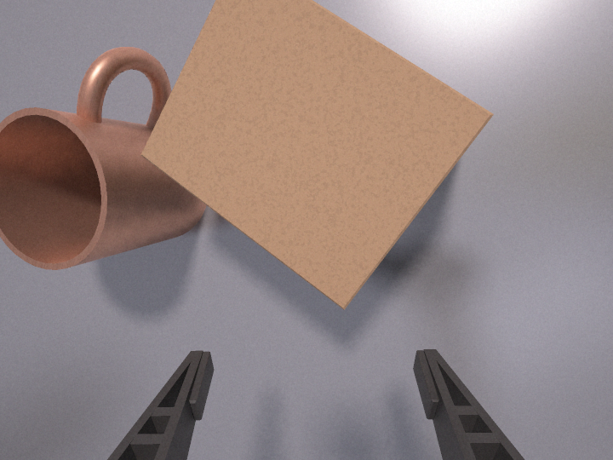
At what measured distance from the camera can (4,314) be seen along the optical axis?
305 millimetres

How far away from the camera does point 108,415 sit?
11.42 inches

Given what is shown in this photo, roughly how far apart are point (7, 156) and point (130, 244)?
0.069 m

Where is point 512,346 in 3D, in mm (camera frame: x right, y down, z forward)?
(107, 61, 201)

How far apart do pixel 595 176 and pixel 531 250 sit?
0.143 ft

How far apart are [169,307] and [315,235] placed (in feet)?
0.523

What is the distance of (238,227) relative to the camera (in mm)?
149

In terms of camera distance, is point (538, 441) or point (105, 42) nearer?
point (538, 441)

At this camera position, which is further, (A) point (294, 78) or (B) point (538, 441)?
(B) point (538, 441)

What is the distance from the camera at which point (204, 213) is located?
0.241m

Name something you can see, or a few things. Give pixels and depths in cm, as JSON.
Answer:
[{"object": "box", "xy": [310, 136], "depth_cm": 13.6}, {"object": "mug", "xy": [68, 181], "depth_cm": 22.0}]

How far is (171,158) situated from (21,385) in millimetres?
284

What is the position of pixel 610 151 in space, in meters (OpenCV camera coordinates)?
(0.139, -0.036, 0.176)

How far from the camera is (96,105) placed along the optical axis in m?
0.170

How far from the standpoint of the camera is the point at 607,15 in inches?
6.66

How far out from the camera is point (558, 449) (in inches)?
7.98

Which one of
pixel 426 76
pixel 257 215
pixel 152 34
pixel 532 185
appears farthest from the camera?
pixel 152 34

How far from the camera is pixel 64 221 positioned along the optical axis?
8.32 inches
